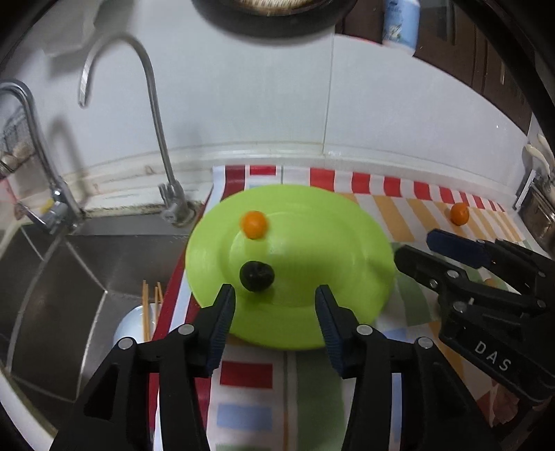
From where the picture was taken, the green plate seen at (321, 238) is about 0.242 m away.
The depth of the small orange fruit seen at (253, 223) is 0.226 m.
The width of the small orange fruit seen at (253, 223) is 0.030 m.
